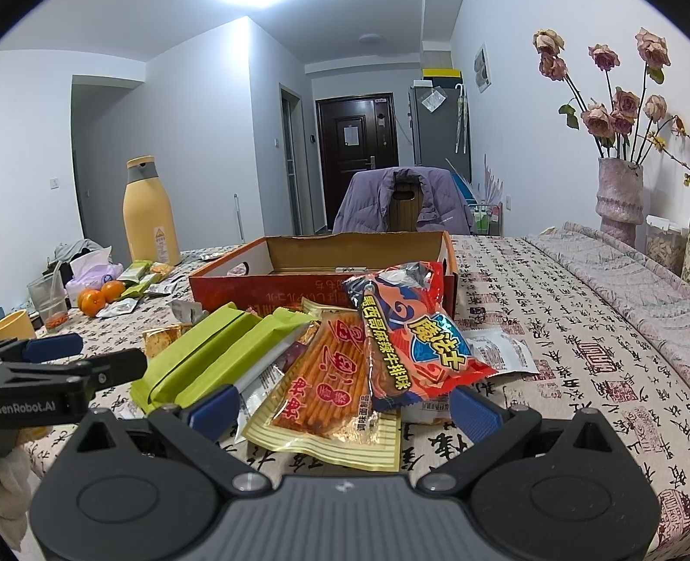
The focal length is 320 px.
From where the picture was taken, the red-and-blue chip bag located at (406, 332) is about 24.2 cm away.
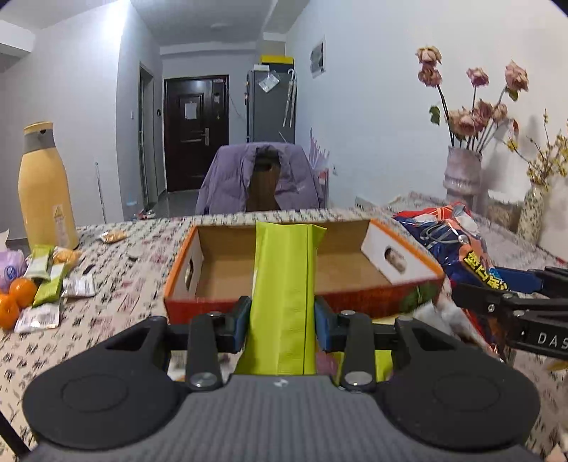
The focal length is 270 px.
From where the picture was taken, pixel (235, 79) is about 400.5 cm away.
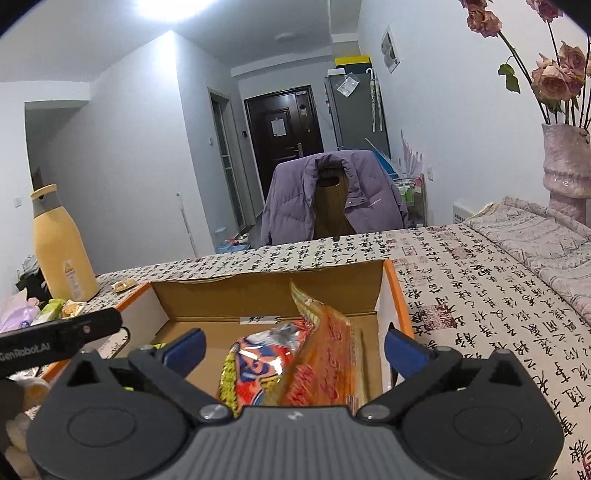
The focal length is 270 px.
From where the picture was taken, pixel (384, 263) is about 27.9 cm away.
